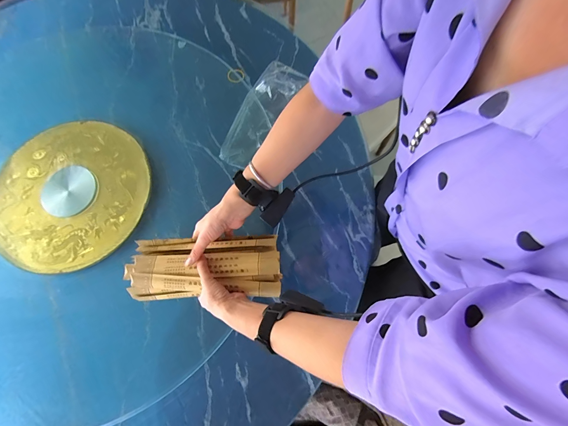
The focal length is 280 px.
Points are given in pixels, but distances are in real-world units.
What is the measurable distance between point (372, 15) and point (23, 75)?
0.987 metres

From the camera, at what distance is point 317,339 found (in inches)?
12.80

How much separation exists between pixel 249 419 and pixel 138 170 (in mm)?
572

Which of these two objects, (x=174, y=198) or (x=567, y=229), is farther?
(x=174, y=198)

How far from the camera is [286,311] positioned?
0.377 metres

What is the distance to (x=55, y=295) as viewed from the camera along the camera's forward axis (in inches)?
22.62

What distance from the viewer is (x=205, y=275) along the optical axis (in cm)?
46.8

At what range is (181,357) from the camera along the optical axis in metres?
0.547

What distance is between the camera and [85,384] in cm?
54.8

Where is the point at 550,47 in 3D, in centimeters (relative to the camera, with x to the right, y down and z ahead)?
(15.0, -9.3, 15.9)

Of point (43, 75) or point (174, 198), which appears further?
point (43, 75)

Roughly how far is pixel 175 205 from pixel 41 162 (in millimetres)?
343

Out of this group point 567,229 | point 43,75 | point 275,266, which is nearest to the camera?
point 567,229

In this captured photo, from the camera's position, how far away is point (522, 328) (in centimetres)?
16.9

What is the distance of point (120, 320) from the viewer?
587 mm

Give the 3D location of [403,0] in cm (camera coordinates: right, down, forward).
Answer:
(11.1, -19.7, 26.0)

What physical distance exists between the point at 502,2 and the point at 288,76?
580 millimetres

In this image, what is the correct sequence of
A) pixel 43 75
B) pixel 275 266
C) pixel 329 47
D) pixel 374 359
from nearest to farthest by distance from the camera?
pixel 374 359 < pixel 329 47 < pixel 275 266 < pixel 43 75

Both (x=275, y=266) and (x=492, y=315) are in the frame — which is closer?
(x=492, y=315)

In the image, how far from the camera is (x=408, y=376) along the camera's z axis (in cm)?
22.9

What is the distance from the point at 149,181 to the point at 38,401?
478mm

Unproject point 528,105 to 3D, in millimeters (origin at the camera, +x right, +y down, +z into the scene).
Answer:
(135, -60, 156)

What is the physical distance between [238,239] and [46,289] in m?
0.421
